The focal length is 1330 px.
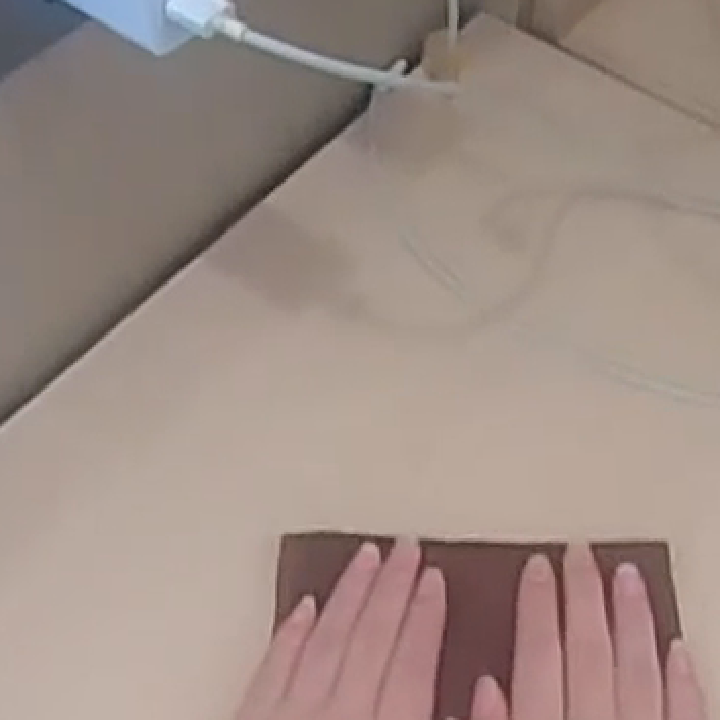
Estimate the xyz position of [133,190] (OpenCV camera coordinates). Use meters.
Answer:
(-0.096, -0.072, 0.559)

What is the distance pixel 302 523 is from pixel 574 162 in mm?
229

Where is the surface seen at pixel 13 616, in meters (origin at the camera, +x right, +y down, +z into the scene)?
(-0.133, 0.098, 0.517)

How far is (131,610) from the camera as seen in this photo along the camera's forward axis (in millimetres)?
522

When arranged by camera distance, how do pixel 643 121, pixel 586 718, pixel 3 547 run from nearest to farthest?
pixel 586 718 < pixel 3 547 < pixel 643 121

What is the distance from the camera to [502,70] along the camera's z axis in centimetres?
68.3

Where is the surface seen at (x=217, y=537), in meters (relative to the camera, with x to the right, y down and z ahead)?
(-0.057, 0.071, 0.539)

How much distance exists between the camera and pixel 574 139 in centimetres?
65.3

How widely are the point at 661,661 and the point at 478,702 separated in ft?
0.229

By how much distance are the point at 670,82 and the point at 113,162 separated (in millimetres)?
304

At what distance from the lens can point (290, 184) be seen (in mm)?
640

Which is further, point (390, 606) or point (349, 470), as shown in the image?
point (349, 470)

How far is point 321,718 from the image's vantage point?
47.4 cm

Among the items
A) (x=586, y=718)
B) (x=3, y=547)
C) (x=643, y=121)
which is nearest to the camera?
(x=586, y=718)

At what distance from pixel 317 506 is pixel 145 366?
0.101m

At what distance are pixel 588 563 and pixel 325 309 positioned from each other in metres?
0.169

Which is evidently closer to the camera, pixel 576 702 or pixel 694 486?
pixel 576 702

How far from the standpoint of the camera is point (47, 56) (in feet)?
1.578

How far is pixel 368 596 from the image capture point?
51.0 centimetres

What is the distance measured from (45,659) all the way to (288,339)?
17.3 centimetres

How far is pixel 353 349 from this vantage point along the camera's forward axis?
1.951ft

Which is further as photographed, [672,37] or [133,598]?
[672,37]

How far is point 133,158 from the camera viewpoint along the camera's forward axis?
548 mm
